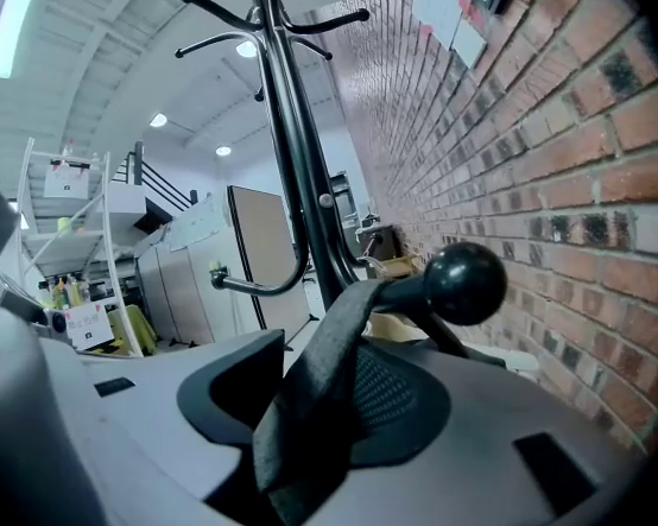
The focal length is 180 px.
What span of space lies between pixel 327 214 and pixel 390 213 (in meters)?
2.084

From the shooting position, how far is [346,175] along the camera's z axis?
4349mm

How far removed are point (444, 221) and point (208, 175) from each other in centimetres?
623.7

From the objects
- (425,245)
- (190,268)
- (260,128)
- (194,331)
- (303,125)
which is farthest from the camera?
(260,128)

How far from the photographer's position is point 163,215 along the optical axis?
284.3cm

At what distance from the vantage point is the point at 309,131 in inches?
5.13

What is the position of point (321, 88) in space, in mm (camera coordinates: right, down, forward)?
(-146, -4478, 3415)

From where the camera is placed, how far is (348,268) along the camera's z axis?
0.148m

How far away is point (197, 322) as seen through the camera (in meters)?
1.945

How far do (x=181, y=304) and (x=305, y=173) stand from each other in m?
2.812

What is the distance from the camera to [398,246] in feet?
6.425

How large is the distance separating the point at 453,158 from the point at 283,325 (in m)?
1.855

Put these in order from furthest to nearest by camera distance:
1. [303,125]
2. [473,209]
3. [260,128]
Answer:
[260,128], [473,209], [303,125]

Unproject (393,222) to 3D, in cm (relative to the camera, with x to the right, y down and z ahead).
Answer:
(73.6, -44.9, 194.4)

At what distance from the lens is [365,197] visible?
4.345 m

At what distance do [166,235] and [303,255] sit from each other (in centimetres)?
274.0

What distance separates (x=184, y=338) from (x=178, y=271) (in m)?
1.123

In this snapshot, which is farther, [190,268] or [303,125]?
[190,268]

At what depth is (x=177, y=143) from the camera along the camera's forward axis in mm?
3463

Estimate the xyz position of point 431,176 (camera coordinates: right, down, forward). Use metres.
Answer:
(0.456, -0.371, 0.678)

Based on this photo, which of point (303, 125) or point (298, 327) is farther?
point (298, 327)

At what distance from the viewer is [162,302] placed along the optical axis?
219.9 cm

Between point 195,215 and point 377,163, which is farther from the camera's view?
point 377,163
